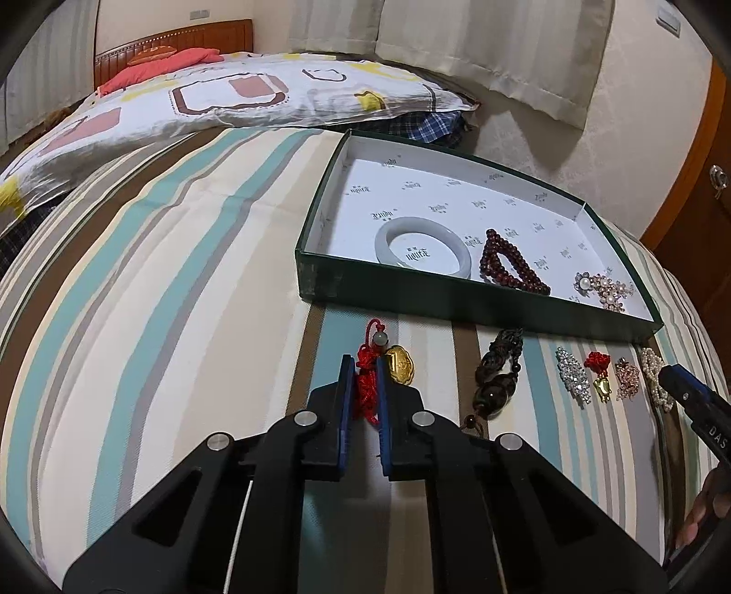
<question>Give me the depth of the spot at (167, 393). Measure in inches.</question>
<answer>4.2 inches from the camera.</answer>
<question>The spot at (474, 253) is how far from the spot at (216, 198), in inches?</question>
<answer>roughly 8.6 inches</answer>
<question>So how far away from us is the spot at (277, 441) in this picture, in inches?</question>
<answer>2.4 inches.</answer>
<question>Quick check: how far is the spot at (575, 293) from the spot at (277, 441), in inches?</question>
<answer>roughly 10.2 inches</answer>
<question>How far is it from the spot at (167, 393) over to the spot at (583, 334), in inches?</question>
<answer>That's roughly 10.6 inches.</answer>
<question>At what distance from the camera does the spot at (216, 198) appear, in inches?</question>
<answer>About 8.1 inches from the camera.</answer>
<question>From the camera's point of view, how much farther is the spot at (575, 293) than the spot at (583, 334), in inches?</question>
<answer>1.5 inches farther.</answer>
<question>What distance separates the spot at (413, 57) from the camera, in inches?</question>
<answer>About 30.0 inches.</answer>
